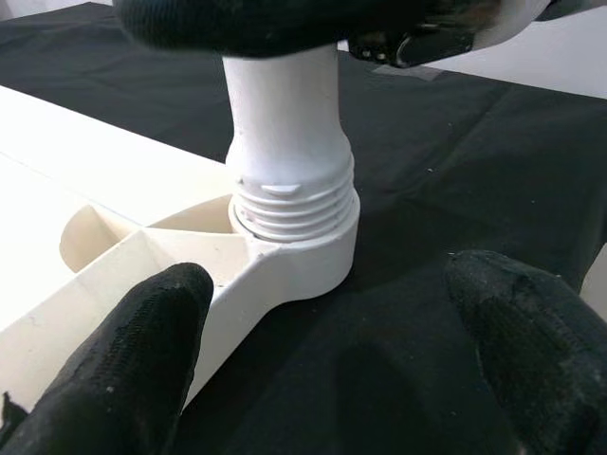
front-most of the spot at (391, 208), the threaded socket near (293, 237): the threaded socket near (293, 237)
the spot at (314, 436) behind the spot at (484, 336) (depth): 3.1 inches
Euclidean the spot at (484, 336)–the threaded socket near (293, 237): 4.1 inches
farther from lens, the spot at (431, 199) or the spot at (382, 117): the spot at (382, 117)
